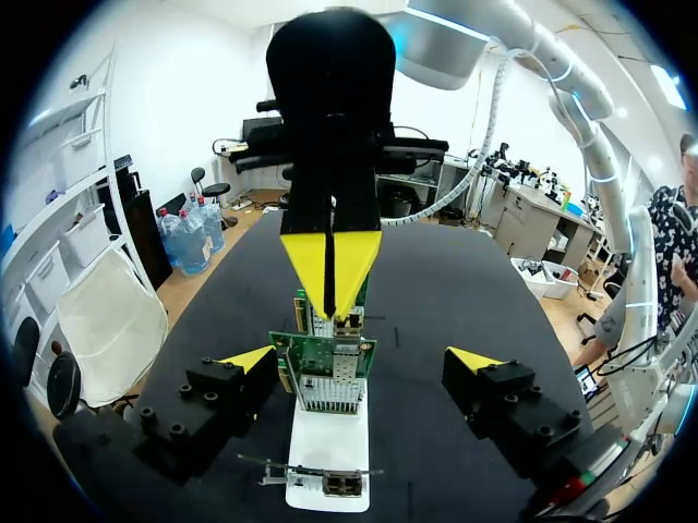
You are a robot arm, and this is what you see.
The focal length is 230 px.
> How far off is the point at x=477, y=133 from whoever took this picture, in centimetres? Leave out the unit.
231.5
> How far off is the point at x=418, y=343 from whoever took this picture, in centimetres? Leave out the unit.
30.6
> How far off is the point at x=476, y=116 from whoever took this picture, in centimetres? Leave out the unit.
218.9
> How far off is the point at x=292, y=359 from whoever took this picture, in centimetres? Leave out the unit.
13.5
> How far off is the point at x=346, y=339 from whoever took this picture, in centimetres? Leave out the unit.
12.5
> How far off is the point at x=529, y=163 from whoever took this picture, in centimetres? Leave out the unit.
151.4
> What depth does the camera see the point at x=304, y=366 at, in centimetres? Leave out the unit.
14.9
